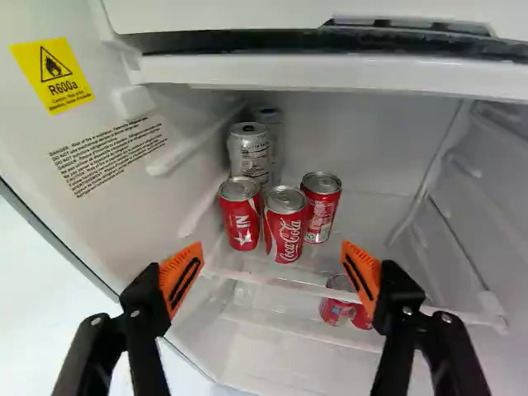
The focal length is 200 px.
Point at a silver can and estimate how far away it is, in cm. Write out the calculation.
Location: (248, 142)
Endpoints: (229, 156), (270, 155)
Apparent size = √((270 - 229)² + (156 - 155)²) = 41 px
Physical size ≈ 6.0 cm
Depth = focal length × physical size / apparent size = 200 × 6.0 / 41 = 29.3 cm
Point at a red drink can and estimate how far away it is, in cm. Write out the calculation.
Location: (285, 205)
Endpoints: (264, 223), (305, 225)
Apparent size = √((305 - 264)² + (225 - 223)²) = 41 px
Physical size ≈ 5.1 cm
Depth = focal length × physical size / apparent size = 200 × 5.1 / 41 = 24.9 cm
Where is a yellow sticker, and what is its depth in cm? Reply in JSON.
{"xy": [50, 86], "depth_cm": 10.1}
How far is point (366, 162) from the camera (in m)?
0.40
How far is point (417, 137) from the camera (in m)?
0.35
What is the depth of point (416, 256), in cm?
41.2
